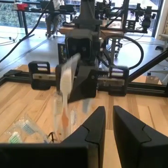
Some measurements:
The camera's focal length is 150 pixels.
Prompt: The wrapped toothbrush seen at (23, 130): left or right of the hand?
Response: Left, no doubt.

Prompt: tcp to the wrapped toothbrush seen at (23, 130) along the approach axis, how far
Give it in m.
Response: Estimated 0.096 m.

